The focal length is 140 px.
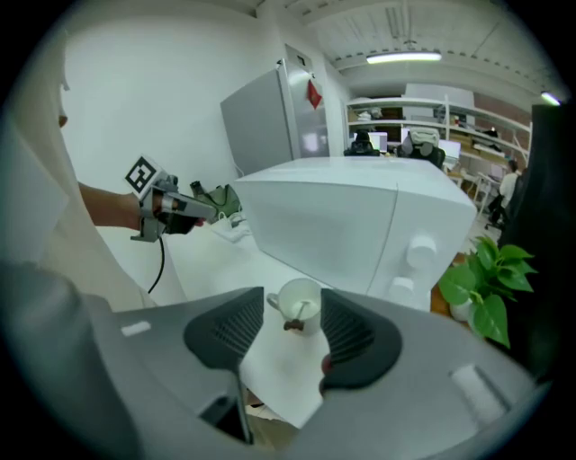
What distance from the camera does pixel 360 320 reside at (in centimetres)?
6.1

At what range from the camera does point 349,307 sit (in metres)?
0.072

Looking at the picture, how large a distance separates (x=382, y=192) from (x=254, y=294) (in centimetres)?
16.6

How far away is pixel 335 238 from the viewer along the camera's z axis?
0.719ft

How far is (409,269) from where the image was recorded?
15.0cm

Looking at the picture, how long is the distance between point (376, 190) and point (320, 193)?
0.077m

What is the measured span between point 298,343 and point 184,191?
0.983m

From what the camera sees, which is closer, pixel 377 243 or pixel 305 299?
pixel 377 243

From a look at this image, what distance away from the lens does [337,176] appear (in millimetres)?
195

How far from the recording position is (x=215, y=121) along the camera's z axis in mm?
745

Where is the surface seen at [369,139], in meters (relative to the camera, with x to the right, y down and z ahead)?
(1.105, -1.178, 1.539)

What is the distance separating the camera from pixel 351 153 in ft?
5.334

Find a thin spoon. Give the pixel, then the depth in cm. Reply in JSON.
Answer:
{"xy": [302, 311], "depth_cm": 19.4}

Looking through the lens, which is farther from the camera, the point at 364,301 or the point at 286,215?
the point at 286,215

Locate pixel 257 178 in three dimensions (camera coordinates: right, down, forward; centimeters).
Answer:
(-7.2, -10.5, 29.3)

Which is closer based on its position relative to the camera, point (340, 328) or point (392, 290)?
point (340, 328)

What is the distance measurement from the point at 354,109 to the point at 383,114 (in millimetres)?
1663

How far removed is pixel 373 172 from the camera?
194 millimetres
